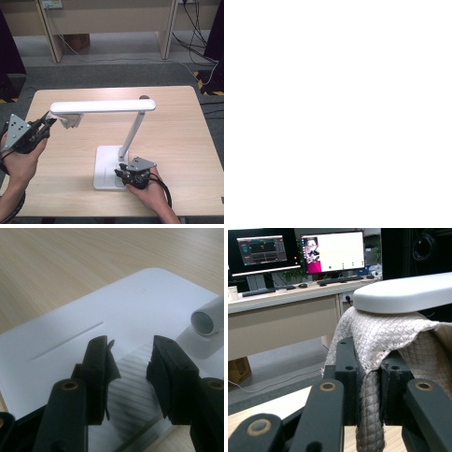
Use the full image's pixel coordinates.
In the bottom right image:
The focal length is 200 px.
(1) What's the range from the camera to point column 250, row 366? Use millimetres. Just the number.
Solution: 2173
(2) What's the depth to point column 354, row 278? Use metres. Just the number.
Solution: 1.950
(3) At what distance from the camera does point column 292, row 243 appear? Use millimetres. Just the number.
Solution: 1867
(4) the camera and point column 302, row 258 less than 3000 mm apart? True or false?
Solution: True.
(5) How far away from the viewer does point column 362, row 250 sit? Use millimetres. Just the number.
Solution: 2022
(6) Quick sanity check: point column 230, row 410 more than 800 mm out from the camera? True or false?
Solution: True.
